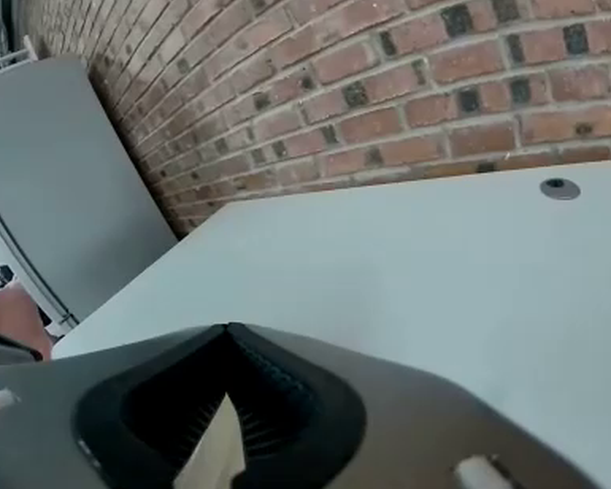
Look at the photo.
### What distance separates pixel [116, 191] from the camera, in centimeters?
65.0

### If you stretched a string from pixel [388, 280] straight to pixel [373, 299], how long would it be, in centimeters?
3.1

### Compared with pixel [315, 180], is pixel [388, 280] closer to the camera? Write 1 for yes and 0 for no.
1

